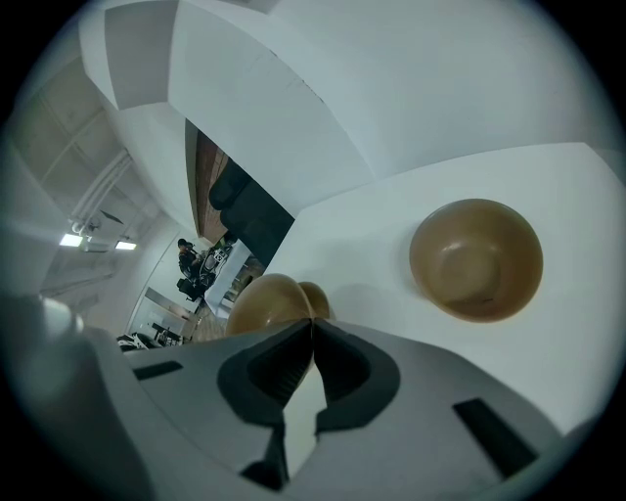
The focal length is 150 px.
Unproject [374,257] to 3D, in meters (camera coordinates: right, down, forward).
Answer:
(0.093, 0.016, 0.208)

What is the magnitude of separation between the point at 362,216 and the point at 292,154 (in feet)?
0.854

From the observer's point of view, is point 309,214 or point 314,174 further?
point 309,214

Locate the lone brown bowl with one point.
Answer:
(477, 258)

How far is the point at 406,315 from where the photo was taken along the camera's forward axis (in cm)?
13.3

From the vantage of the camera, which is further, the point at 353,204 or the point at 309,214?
the point at 309,214

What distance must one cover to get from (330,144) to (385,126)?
0.419 feet

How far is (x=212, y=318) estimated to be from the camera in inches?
118.91

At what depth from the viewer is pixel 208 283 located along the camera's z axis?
1.034m

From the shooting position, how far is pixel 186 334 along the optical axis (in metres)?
3.612

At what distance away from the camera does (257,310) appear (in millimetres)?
153

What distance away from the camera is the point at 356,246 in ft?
0.806

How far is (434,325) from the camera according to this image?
0.108m

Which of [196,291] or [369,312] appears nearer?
[369,312]

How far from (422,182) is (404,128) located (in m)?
0.108

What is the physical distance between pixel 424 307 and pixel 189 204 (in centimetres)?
217.7

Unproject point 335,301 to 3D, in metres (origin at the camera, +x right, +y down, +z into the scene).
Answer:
(0.035, 0.080, 0.208)

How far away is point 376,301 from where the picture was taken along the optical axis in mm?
167
